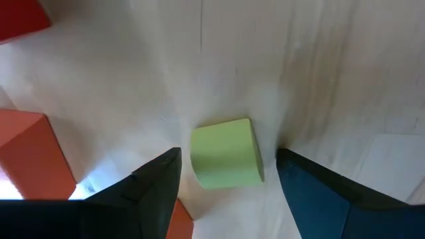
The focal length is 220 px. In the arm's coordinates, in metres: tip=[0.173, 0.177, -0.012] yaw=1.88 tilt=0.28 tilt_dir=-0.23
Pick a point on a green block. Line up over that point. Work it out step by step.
Green block: pixel (225, 153)
Going straight down, the gripper lands at: (233, 159)
Error right in the image: about -0.003 m
Error up in the image: about 0.015 m
Image right, in the arm's axes = (cos(yaw), sin(yaw)) = (cos(1.88), sin(1.88)) = (-0.304, 0.953)
Image up, in the arm's axes = (-sin(yaw), cos(yaw)) = (-0.953, -0.304)
Move = error right * image right + error up * image up = -0.003 * (-0.304, 0.953) + 0.015 * (-0.953, -0.304) = (-0.013, -0.007) m
Goal = tip + move = (0.173, 0.177) + (-0.013, -0.007) = (0.160, 0.170) m
Distance to move = sqrt((-0.013)^2 + (-0.007)^2) = 0.015 m
Lined up already (within 0.02 m)? 0.015 < 0.02, so yes
